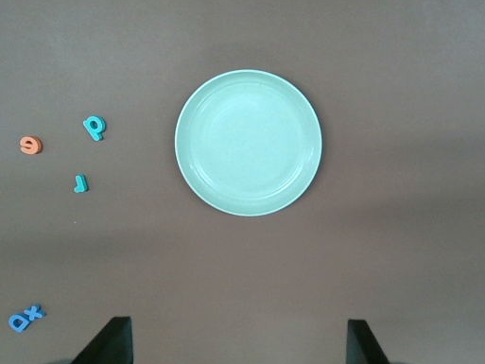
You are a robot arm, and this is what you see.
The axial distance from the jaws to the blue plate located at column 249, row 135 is thirty-six centimetres.
